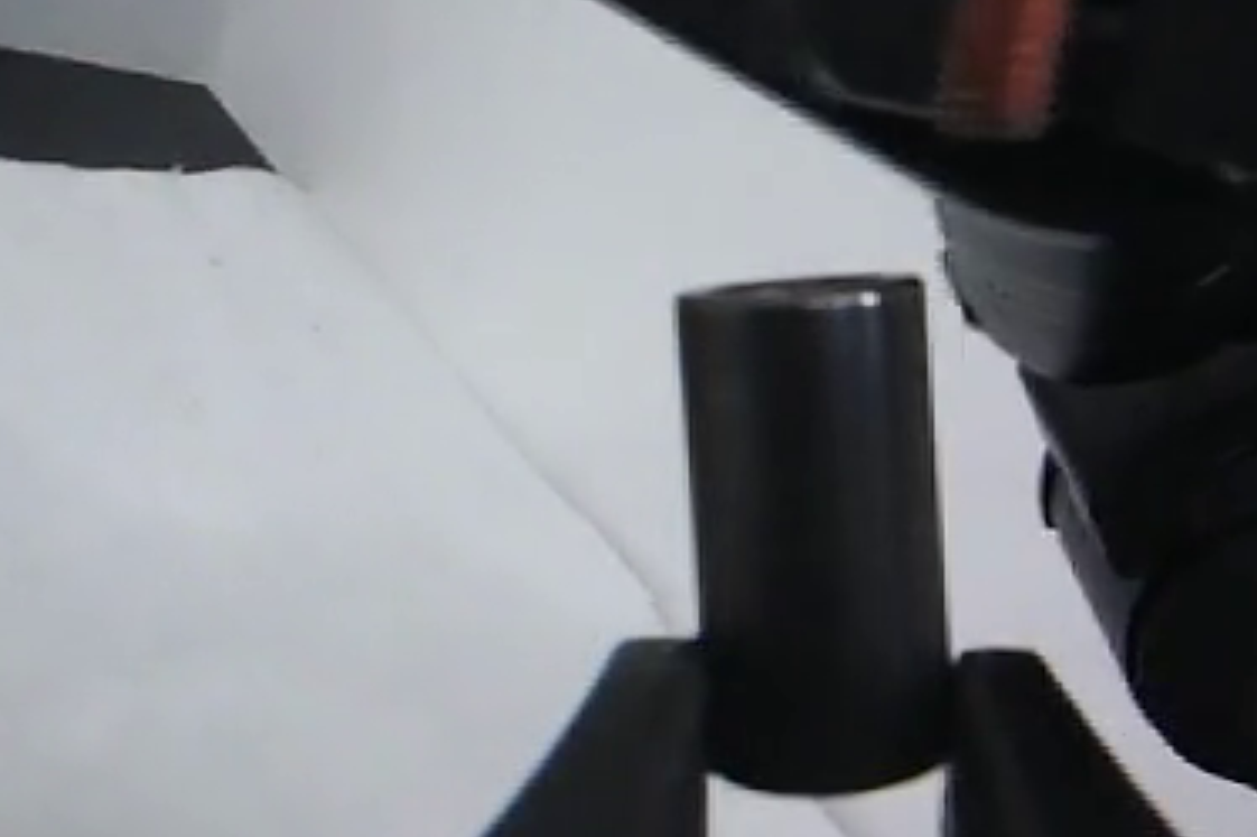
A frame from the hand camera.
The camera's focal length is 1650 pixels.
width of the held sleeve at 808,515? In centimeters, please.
1.7 cm
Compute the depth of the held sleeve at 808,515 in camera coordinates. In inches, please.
4.3 in
